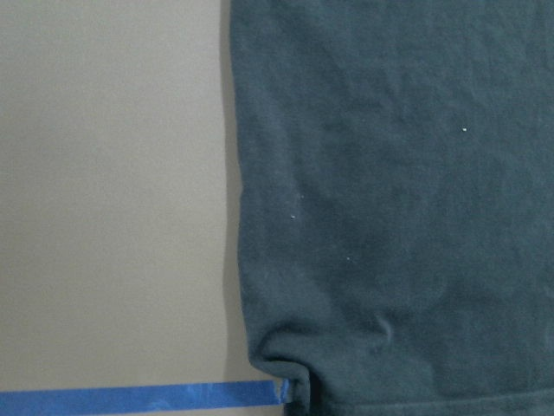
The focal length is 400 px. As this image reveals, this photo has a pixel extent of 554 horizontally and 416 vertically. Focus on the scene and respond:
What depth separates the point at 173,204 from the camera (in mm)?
176

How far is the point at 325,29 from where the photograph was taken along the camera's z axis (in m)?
0.207

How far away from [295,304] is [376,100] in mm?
110

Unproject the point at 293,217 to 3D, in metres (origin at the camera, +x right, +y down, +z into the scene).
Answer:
(0.007, 0.003, 0.183)

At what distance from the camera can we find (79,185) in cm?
16.9

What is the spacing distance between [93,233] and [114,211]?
13mm

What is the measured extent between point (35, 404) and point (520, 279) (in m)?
0.225

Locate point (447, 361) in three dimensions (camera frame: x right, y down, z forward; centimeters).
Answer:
(7.9, 7.0, 18.7)

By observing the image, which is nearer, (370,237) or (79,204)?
(79,204)

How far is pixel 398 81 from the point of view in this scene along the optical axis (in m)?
0.211

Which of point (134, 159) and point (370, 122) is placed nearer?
point (134, 159)

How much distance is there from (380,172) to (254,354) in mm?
104

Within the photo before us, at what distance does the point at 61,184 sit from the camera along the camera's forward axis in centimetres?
16.8

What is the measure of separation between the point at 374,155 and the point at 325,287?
0.070 metres

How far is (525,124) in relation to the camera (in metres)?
0.223

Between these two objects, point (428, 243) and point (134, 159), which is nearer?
point (134, 159)

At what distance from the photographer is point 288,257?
179 mm

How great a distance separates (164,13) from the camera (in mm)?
191

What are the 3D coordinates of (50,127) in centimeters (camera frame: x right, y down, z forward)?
(-9.6, -3.5, 17.1)

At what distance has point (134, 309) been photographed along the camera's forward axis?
16.5cm
